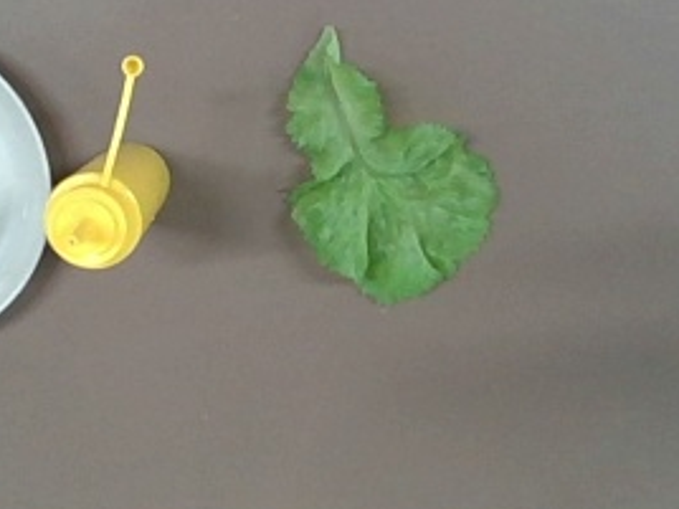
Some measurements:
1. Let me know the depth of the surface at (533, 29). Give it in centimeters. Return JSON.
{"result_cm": 59.9}
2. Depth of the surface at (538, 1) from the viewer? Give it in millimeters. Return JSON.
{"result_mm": 595}
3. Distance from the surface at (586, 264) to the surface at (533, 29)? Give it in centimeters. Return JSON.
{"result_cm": 15.1}
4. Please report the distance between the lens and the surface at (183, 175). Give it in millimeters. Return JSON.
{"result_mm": 603}
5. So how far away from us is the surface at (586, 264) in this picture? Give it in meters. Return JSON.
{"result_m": 0.635}
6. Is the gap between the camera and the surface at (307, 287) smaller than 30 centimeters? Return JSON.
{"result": false}
